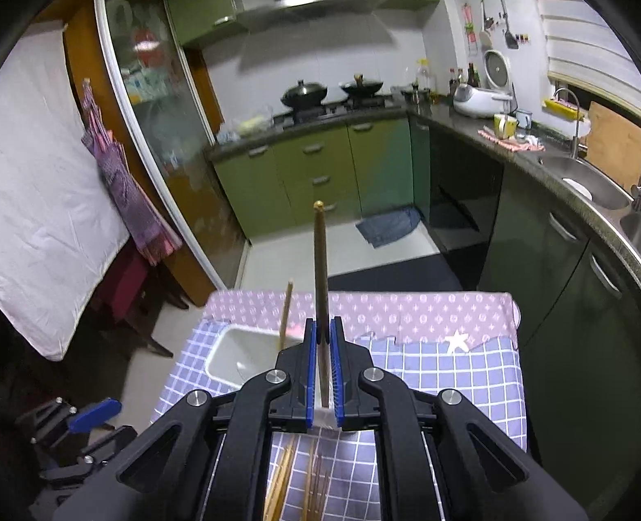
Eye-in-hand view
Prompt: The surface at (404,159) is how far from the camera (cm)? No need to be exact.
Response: Around 151 cm.

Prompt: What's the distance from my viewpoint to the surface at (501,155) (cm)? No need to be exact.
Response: Around 61 cm.

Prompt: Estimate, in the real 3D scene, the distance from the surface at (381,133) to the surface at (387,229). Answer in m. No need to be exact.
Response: Around 0.66 m.

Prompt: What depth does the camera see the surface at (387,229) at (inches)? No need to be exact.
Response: Around 67 in.

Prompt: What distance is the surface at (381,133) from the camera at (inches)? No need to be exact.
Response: Around 54 in.

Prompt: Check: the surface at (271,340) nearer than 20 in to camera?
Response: Yes.

